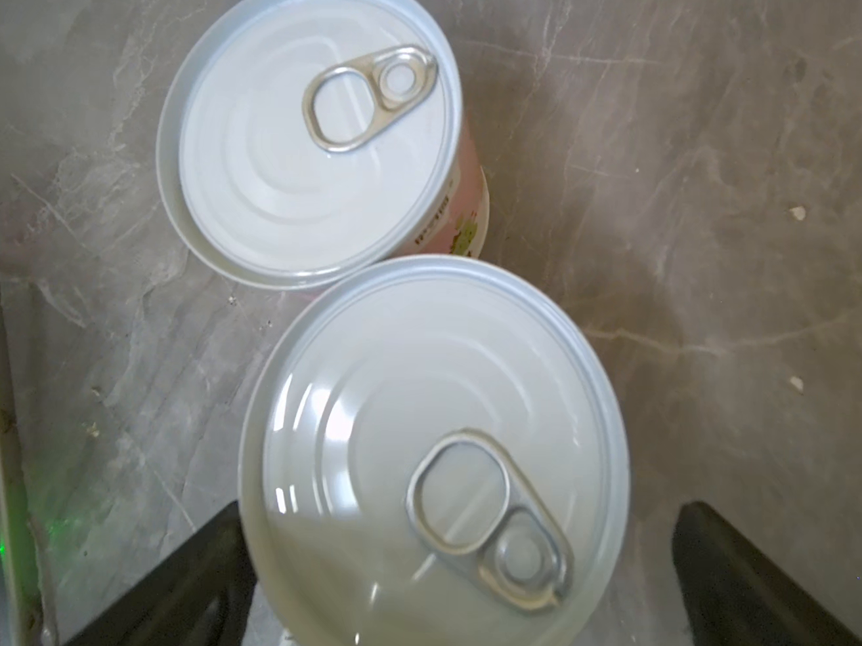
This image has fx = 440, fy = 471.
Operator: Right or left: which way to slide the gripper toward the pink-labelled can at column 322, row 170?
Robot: Left
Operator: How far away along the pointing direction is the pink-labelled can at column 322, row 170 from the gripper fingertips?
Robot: 3.8 centimetres
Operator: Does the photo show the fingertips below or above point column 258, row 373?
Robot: Below
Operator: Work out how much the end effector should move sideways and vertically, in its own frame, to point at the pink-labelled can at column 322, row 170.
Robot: Left: 3.2 centimetres, then up: 6.2 centimetres
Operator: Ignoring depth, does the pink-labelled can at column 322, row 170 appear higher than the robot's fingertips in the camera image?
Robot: Yes
